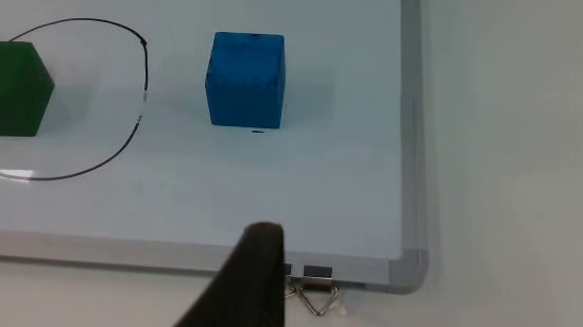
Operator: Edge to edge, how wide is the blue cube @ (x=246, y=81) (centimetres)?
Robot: roughly 5.4cm
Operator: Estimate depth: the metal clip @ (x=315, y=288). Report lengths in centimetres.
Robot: roughly 39.4cm
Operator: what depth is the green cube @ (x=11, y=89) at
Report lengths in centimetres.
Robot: roughly 43.3cm
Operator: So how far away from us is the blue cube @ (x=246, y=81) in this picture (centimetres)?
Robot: roughly 43.1cm
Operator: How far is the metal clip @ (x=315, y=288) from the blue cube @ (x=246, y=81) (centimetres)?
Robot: roughly 14.0cm
